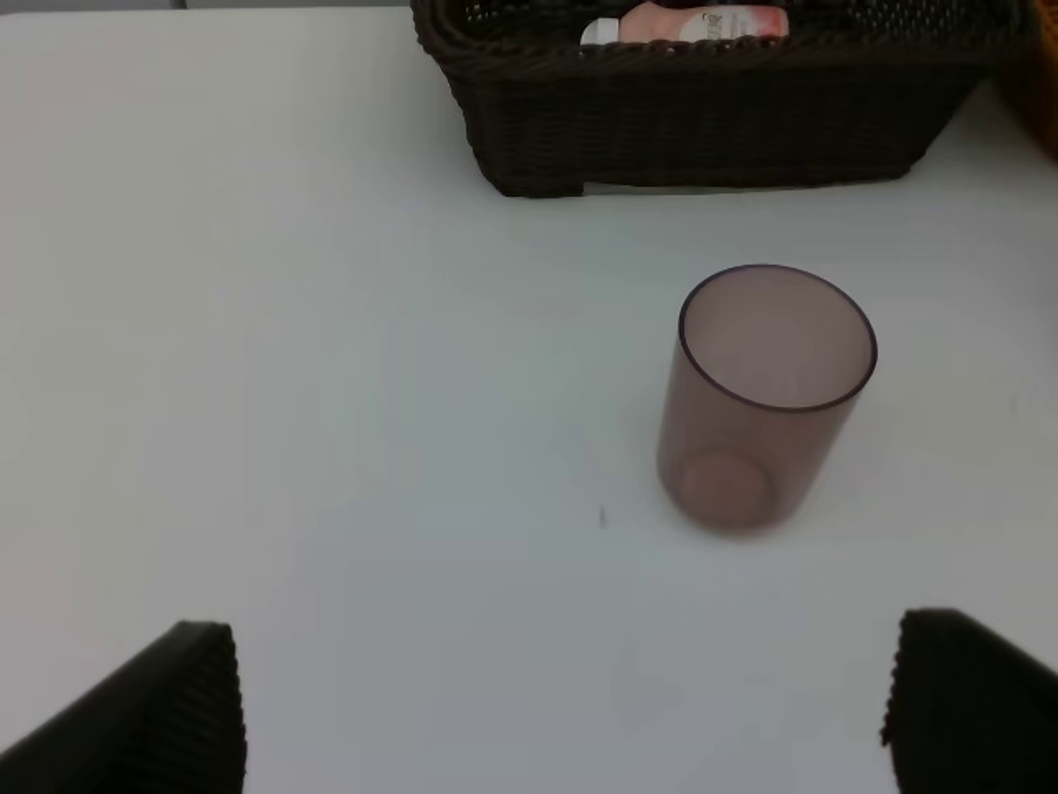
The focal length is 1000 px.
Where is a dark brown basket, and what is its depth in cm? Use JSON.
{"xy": [847, 100], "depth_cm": 48.7}
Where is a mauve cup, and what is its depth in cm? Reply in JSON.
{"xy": [777, 348], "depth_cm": 38.8}
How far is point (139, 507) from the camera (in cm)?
40.6
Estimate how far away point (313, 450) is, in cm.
42.7
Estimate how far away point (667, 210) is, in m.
0.530
